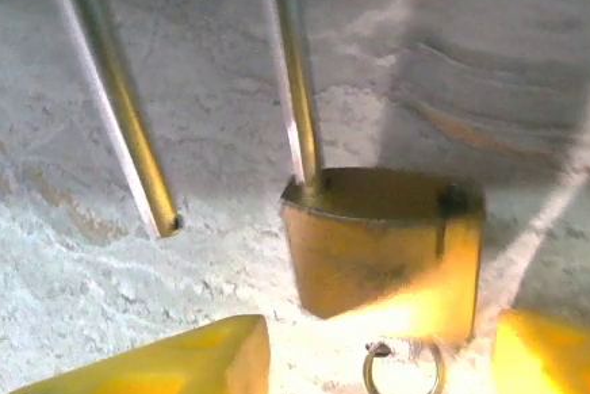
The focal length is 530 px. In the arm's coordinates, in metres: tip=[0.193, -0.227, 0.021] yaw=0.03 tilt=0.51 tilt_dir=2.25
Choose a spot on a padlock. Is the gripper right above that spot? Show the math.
Padlock: at (387, 251)
Spot straight below the gripper: (395, 325)
Gap right in the image ≈ 0.006 m
Gap up in the image ≈ 0.021 m
Image right, in the arm's axes = (cos(yaw), sin(yaw)) = (cos(0.03), sin(0.03)) = (1.000, 0.030)
Image up, in the arm's axes = (-sin(yaw), cos(yaw)) = (-0.030, 1.000)
Move = gap right × image right + gap up × image up = 0.006 × (1.000, 0.030) + 0.021 × (-0.030, 1.000) = (0.005, 0.021) m
Goal = tip + move = (0.193, -0.227) + (0.005, 0.021) = (0.198, -0.206) m
Length of the move = √(0.005² + 0.021²) = 0.022 m
Lined up (within 0.02 m)? 0.022 ≥ 0.02, so no
